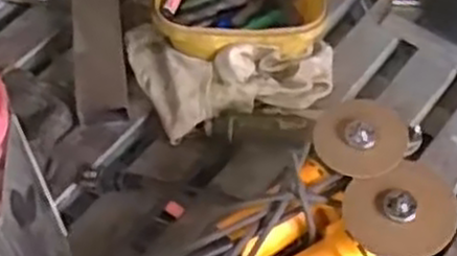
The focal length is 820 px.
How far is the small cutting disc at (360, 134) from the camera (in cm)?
73.0
